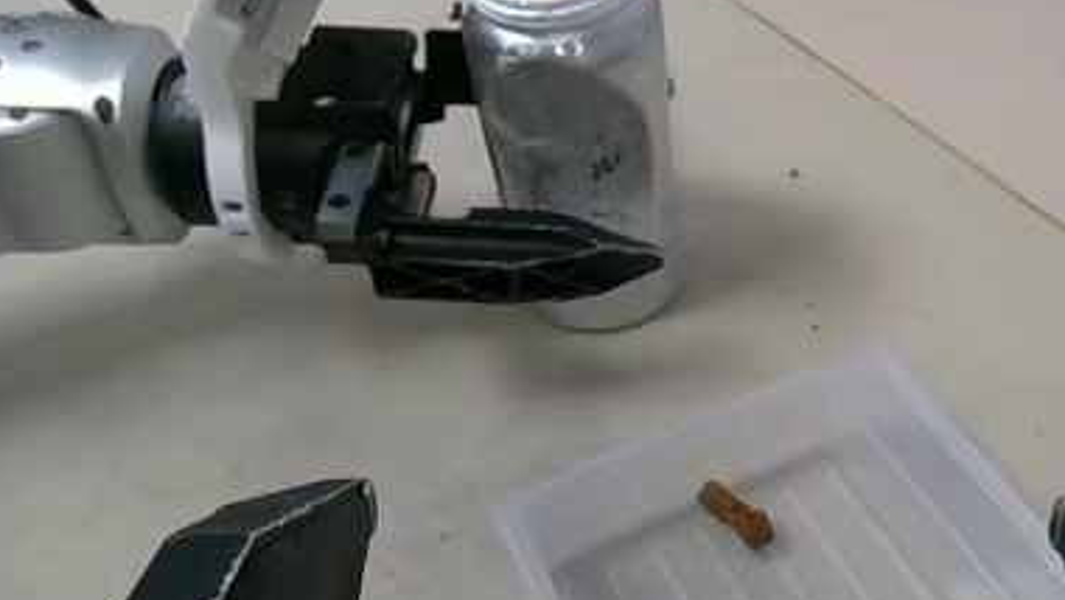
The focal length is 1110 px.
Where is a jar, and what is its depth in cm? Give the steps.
Pixel: (564, 29)
Endpoints: (486, 133), (668, 117)
Size in pixels = √((668 - 486)² + (133 - 117)²) = 183 px
Physical size ≈ 5.0 cm
Depth = focal length × physical size / size in pixels = 1110 × 5.0 / 183 = 30.3 cm
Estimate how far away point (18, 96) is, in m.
0.285
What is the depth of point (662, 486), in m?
0.296
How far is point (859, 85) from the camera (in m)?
0.420
